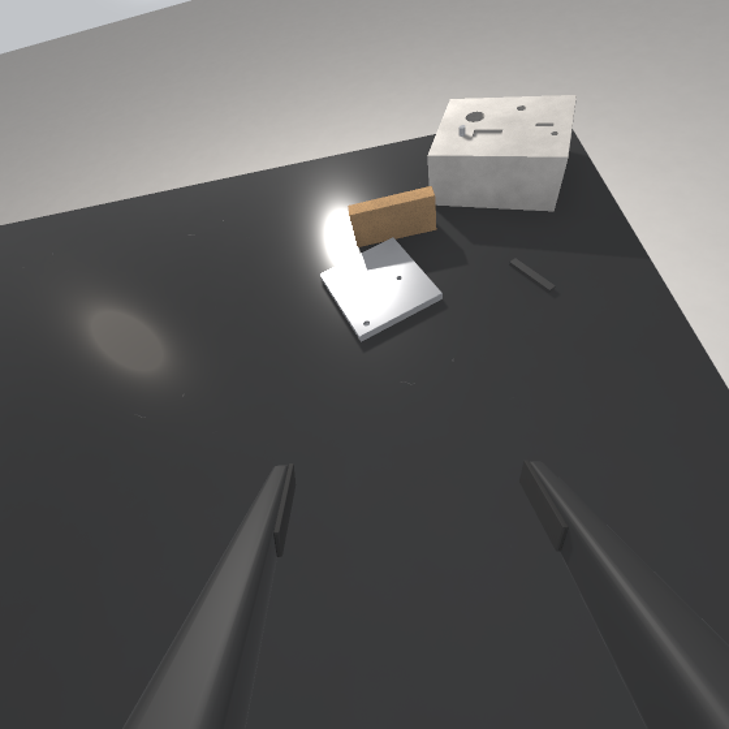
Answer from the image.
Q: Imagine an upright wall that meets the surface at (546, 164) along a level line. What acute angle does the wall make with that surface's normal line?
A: Roughly 90°
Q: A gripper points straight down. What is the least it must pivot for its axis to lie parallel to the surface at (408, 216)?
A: Roughly 0°
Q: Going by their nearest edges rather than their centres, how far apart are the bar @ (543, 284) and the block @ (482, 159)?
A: Roughly 9 centimeters
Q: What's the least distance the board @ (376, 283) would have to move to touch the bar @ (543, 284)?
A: Roughly 9 centimeters
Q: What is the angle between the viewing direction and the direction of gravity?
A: Roughly 33°
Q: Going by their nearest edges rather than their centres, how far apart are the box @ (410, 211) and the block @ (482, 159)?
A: Roughly 3 centimeters
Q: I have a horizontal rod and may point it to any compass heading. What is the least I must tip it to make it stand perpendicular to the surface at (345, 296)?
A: Roughly 90°
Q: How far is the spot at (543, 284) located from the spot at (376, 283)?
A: Roughly 19 centimeters
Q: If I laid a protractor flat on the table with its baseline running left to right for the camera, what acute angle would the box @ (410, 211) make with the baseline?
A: Roughly 6°
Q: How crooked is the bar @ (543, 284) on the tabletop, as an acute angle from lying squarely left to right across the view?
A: Roughly 57°
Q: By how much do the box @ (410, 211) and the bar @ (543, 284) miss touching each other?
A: Roughly 11 centimeters
